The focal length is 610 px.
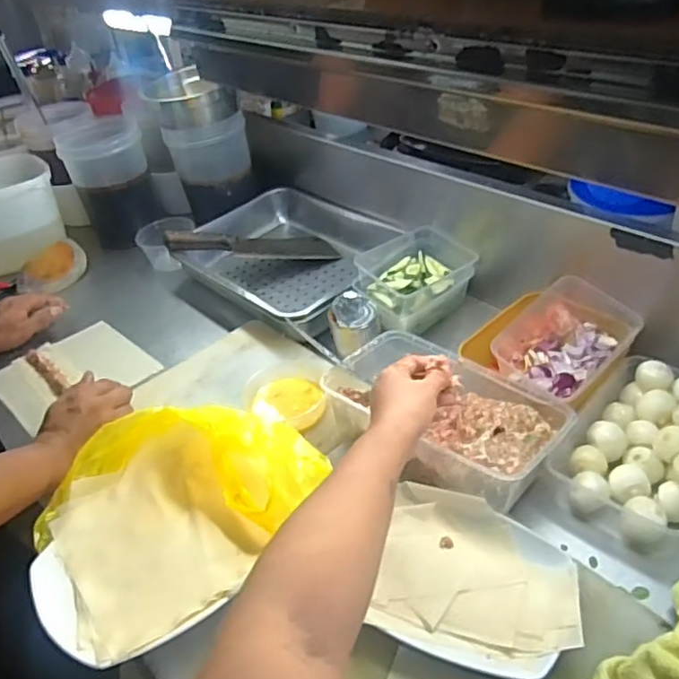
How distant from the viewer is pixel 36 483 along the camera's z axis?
2.210ft

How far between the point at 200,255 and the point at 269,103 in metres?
0.34

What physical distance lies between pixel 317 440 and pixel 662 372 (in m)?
0.43

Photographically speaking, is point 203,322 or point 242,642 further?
point 203,322

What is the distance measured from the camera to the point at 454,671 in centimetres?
53.7

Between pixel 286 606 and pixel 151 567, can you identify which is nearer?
pixel 286 606

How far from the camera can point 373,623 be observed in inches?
22.40

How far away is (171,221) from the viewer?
1212 mm

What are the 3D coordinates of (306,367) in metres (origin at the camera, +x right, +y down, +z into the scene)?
(-0.050, 0.040, 0.914)

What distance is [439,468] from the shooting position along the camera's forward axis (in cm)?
66.0

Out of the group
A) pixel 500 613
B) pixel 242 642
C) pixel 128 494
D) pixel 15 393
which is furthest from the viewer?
pixel 15 393

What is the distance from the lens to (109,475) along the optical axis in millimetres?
710

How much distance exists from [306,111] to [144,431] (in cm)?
81.7

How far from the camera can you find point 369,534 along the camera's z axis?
1.498ft

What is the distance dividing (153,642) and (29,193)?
1025mm

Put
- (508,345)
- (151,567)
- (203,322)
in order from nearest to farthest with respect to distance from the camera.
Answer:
(151,567) → (508,345) → (203,322)

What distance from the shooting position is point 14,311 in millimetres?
1009

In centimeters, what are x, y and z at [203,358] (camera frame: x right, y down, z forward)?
(-20.6, 2.8, 92.5)

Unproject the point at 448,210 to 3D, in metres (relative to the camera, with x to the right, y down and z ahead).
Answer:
(0.187, -0.222, 1.046)

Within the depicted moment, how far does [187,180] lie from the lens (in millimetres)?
1231

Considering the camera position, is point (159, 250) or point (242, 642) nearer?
point (242, 642)

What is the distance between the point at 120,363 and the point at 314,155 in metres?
0.62

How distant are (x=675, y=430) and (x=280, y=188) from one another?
34.37 inches
